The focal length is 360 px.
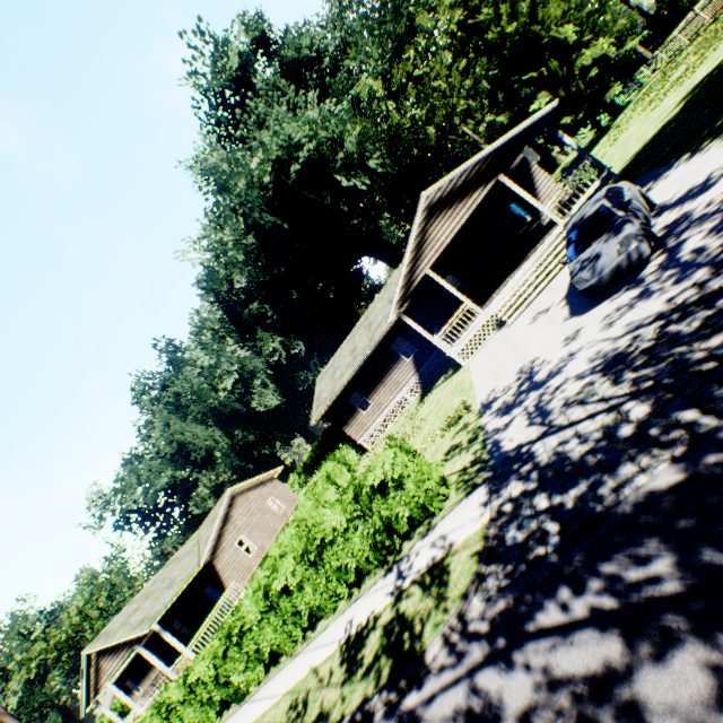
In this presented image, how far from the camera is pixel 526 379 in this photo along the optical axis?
10.4 metres

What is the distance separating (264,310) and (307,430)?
134 ft

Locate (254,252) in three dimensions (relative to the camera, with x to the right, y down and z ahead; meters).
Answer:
(-10.98, -11.21, 37.19)

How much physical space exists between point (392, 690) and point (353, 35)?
54.5 meters

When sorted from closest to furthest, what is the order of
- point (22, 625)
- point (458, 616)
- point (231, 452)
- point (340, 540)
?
1. point (458, 616)
2. point (340, 540)
3. point (231, 452)
4. point (22, 625)

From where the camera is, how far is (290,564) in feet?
36.2

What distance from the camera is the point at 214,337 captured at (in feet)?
139

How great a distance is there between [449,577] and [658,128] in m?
22.2

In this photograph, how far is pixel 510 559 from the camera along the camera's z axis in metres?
5.90

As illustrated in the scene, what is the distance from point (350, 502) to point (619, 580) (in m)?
6.85

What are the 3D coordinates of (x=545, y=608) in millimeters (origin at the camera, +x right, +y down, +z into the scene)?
(2400, 3227, 4727)

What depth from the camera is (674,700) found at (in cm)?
304

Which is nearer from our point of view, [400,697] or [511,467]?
[400,697]

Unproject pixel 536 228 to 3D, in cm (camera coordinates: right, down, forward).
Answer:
(1070, -814, 2217)

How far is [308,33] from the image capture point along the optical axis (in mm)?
38656

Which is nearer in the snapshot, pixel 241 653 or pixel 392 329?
pixel 241 653

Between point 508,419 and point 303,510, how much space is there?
13.7 m

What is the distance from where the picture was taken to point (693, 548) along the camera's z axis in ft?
12.1

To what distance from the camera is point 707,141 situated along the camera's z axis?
10773 mm

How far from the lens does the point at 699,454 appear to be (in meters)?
4.31

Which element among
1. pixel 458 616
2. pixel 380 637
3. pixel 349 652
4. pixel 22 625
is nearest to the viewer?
pixel 458 616

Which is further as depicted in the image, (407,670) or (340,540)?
(340,540)

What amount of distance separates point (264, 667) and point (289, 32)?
50.2 meters
